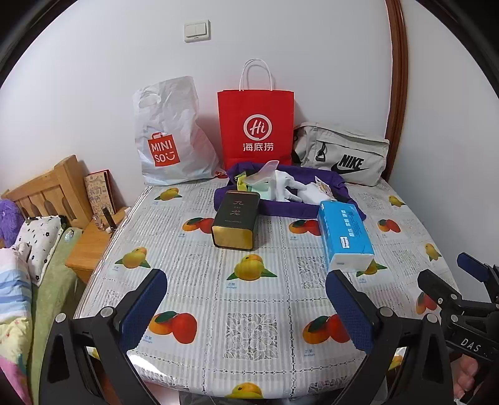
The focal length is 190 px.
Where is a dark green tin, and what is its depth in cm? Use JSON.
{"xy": [235, 214], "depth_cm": 37.0}
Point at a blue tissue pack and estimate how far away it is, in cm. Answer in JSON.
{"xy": [344, 236], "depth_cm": 32.4}
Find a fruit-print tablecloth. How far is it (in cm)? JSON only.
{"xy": [249, 299], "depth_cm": 29.8}
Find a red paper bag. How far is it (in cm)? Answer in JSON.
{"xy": [257, 127], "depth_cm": 54.3}
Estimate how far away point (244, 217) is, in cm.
36.5
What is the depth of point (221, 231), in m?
0.358
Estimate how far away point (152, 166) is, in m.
0.528
